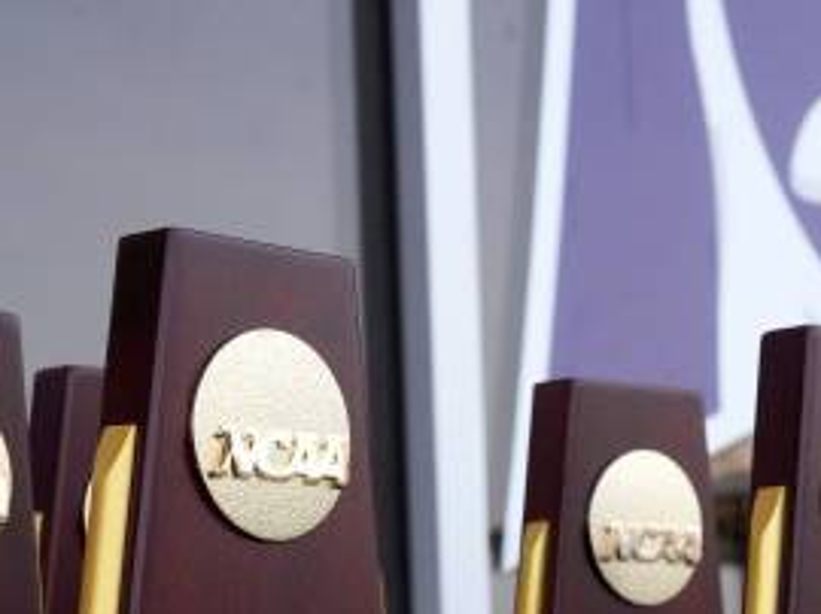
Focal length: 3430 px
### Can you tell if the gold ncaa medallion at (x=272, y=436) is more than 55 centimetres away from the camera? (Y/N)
Y

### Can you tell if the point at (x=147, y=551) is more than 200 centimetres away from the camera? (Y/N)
N

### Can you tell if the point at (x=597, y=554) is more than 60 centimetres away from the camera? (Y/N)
Y

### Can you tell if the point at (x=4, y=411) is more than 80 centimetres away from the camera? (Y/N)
Y

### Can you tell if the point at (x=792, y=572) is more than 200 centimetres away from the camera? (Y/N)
N

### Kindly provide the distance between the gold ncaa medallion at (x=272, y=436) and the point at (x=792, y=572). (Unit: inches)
7.2 inches or so.

